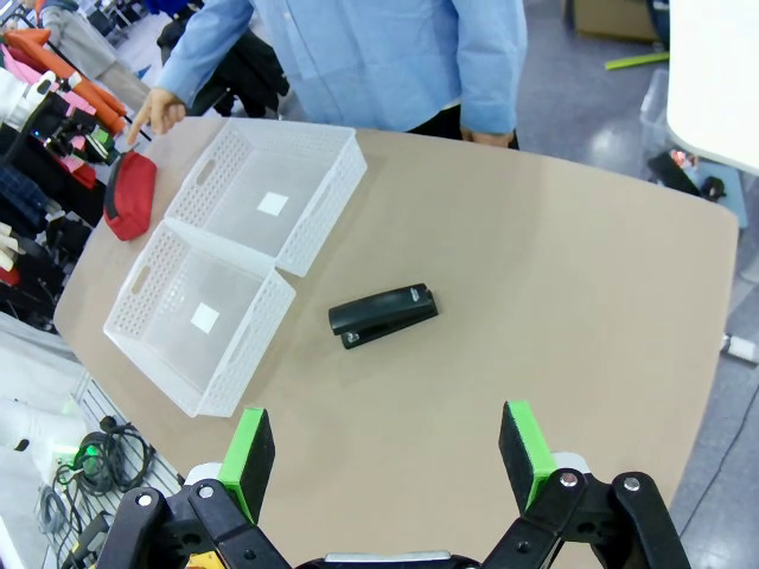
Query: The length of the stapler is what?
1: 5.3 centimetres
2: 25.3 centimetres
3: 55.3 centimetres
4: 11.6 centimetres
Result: 4
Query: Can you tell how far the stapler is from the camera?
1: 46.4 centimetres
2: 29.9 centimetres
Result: 1
